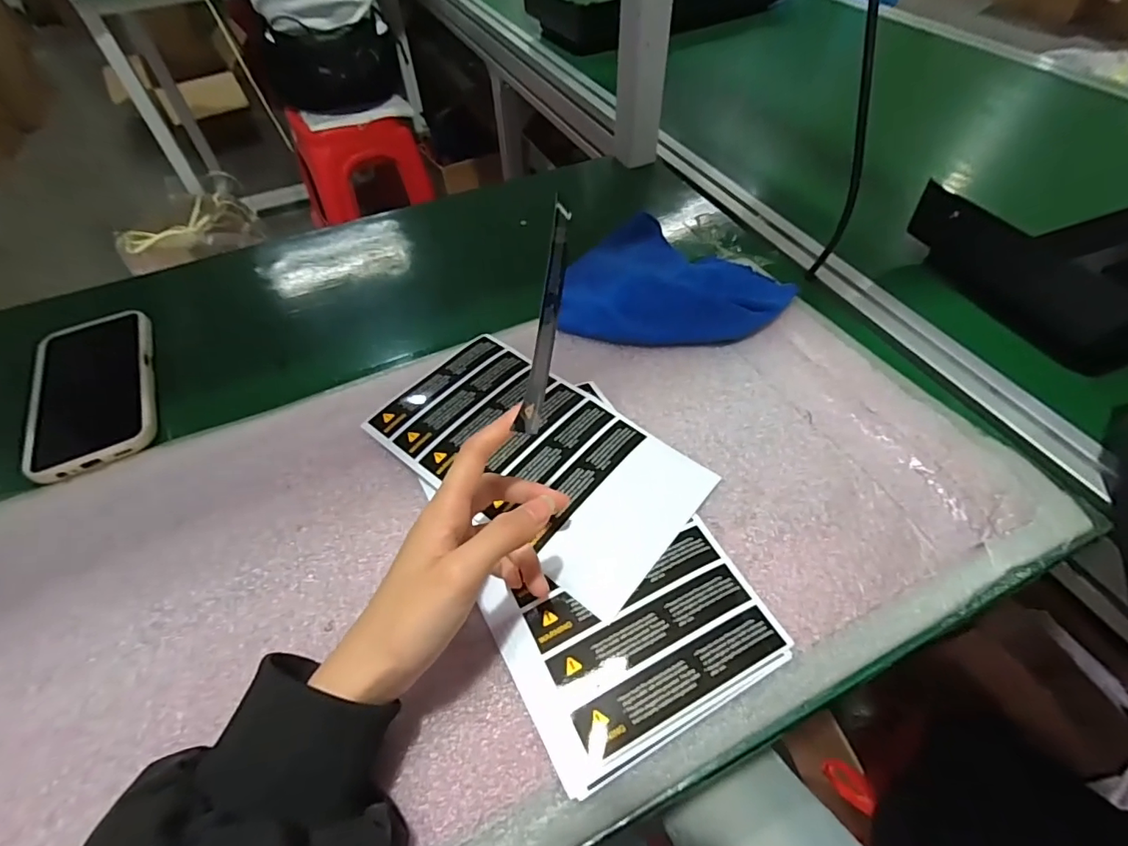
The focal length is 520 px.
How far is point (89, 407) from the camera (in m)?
0.41
